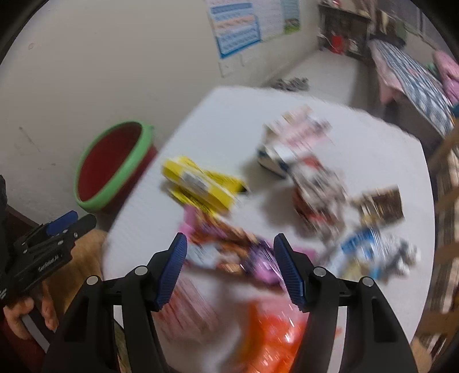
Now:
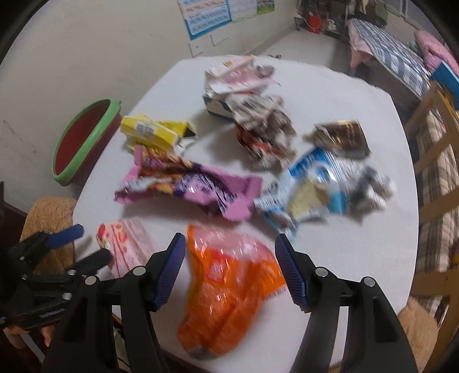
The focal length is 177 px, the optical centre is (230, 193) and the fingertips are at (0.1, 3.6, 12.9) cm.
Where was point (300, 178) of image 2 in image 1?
[350, 255]
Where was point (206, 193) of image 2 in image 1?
[273, 273]
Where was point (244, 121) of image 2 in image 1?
[312, 202]
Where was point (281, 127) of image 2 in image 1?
[335, 197]
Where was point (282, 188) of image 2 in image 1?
[334, 264]
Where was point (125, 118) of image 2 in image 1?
[166, 158]
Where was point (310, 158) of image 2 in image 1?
[360, 237]
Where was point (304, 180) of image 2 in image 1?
[353, 258]
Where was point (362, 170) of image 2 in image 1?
[398, 247]
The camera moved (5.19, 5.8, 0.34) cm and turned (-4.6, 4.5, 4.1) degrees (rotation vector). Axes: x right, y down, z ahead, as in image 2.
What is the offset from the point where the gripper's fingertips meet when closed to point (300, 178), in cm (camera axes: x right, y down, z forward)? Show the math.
Match in image 1: (350, 255)
Lens distortion: too large to triangulate
Estimated depth ≈ 15.5 cm
Right of the camera ≈ 6.5 cm
Down from the camera ≈ -1.4 cm
Offset = (right, down, depth) - fingertips = (6.5, -1.4, 15.5) - (0.1, 3.6, 12.9) = (6.4, -5.0, 2.6) cm
Between the fingers? no
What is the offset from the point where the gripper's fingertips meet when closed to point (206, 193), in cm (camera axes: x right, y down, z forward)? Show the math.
Match in image 1: (273, 273)
Lens distortion: too large to triangulate
Estimated depth ≈ 15.2 cm
Right of the camera = (x - centre x) · depth / focal length = (206 - 230) · 15.2 / 177 = -2.1 cm
Down from the camera = (y - centre y) · depth / focal length = (193 - 193) · 15.2 / 177 = 0.0 cm
Offset = (right, down, depth) - fingertips = (-2.1, 0.0, 15.2) - (0.1, 3.6, 12.9) = (-2.2, -3.6, 2.3) cm
Between the fingers? no
